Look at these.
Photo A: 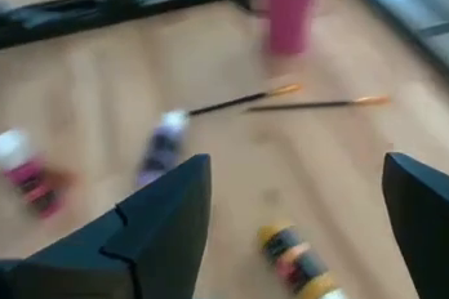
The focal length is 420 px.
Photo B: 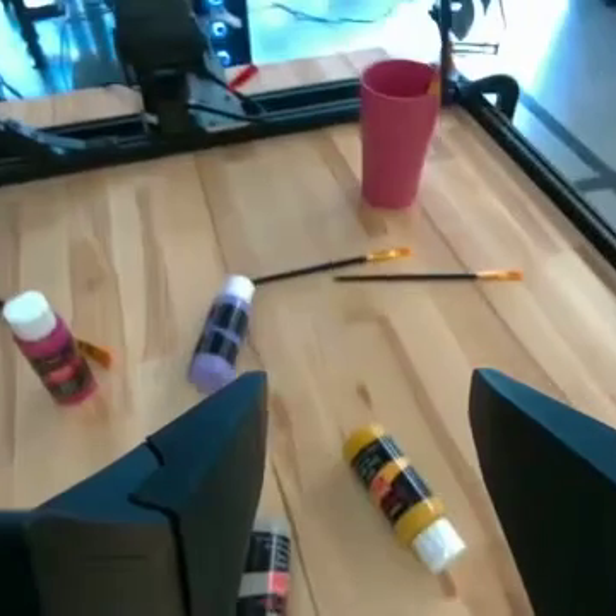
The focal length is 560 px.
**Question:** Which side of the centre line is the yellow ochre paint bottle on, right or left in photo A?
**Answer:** Right.

